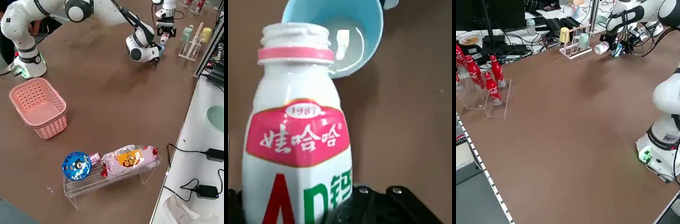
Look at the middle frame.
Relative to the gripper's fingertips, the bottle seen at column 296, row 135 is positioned 0.0 centimeters to the left, 4.8 centimeters up and 6.8 centimeters back.
